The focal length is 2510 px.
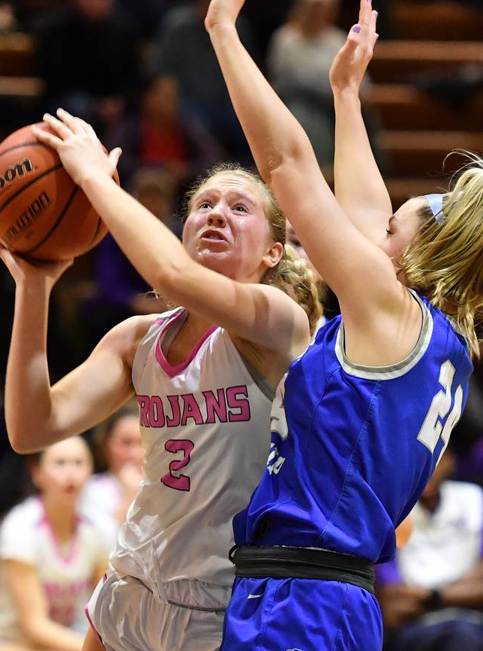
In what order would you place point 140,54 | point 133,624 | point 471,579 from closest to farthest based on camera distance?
1. point 133,624
2. point 471,579
3. point 140,54

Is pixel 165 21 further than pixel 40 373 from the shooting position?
Yes

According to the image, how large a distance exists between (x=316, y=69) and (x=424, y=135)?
3084mm

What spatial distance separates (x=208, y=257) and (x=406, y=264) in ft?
1.83

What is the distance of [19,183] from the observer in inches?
230

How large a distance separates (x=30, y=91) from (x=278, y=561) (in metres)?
13.8

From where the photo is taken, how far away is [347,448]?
5.21 m

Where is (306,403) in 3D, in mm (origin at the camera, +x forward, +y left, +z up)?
(5315, -137, -166)

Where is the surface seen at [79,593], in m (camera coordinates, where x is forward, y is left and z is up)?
(11.05, 0.71, -1.18)

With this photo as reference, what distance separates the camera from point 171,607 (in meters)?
5.89

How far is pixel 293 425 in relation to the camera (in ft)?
17.6

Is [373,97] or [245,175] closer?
[245,175]

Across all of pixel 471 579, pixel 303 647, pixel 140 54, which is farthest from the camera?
pixel 140 54

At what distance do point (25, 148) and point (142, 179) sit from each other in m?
8.76

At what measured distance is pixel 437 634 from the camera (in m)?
11.5

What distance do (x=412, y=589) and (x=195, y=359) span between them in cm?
622

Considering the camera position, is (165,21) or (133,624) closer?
(133,624)

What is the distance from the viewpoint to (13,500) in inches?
497

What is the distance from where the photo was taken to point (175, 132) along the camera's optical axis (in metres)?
16.8

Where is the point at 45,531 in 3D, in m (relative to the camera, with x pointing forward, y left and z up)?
(11.05, 0.86, -0.91)

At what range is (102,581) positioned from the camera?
627 cm

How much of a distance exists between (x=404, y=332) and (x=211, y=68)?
13393mm

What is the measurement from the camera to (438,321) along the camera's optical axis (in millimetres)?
5461
